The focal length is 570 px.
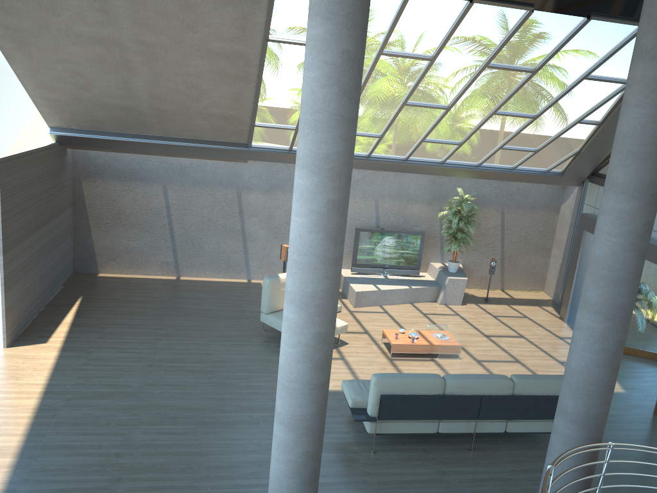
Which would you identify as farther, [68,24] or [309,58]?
[68,24]

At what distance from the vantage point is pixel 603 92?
8660mm

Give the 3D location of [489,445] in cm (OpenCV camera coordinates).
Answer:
(200, 247, 707)

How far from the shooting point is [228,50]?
772cm

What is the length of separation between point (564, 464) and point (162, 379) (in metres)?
5.34

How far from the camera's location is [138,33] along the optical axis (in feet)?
24.1

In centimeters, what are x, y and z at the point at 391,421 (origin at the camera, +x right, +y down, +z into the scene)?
(74, 206, 670)

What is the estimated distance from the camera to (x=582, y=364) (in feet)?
14.5

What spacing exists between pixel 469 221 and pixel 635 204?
8.22m

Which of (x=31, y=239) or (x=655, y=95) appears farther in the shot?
(x=31, y=239)

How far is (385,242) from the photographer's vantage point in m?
12.4

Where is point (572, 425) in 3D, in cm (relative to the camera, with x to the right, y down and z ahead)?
(194, 143, 453)

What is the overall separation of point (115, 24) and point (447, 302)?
8284 mm

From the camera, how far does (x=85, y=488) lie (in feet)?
18.4

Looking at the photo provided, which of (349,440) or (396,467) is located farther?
(349,440)

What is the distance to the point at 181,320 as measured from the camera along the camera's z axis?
996cm

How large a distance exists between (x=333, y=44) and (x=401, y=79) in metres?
5.15

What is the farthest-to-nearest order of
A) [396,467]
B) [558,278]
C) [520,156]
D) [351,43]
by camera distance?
1. [558,278]
2. [520,156]
3. [396,467]
4. [351,43]

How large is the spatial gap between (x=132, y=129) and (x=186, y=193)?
6.83 ft

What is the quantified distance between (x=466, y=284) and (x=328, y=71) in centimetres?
937

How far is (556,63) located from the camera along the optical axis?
7886mm

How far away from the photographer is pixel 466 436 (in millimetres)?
7221

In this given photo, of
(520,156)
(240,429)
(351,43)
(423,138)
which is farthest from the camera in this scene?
(520,156)
